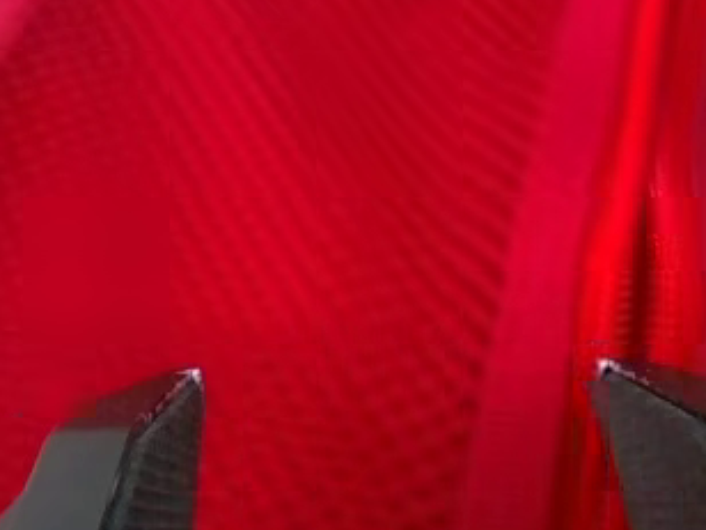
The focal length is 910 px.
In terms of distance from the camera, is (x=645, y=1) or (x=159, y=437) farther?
(x=645, y=1)

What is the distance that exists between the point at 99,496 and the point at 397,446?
0.181 feet

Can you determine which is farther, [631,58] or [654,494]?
[631,58]

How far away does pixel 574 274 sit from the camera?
124 mm

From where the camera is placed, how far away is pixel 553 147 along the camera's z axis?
13.7 cm

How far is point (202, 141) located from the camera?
148mm

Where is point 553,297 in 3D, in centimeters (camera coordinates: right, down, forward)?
(2.7, 0.5, 12.3)

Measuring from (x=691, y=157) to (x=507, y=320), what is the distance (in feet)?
0.122

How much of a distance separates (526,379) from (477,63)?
5.6 centimetres

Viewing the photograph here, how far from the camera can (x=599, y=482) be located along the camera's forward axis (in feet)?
0.359

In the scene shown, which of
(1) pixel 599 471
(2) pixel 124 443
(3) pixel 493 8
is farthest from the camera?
(3) pixel 493 8

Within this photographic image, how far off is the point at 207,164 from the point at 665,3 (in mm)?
78

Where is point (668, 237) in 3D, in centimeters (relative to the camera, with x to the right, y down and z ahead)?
(4.3, -0.4, 12.4)

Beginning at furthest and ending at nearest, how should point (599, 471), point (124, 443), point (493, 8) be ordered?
point (493, 8) → point (599, 471) → point (124, 443)

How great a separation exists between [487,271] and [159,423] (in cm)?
6.1

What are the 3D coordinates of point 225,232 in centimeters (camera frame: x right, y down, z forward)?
(-2.0, -0.5, 13.9)

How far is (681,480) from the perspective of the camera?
0.263ft

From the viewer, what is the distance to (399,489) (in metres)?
0.113

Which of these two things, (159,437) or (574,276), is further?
(574,276)

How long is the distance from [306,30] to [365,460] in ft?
0.253

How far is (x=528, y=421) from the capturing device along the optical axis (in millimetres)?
115

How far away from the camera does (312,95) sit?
149mm

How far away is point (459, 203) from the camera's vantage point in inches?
5.27
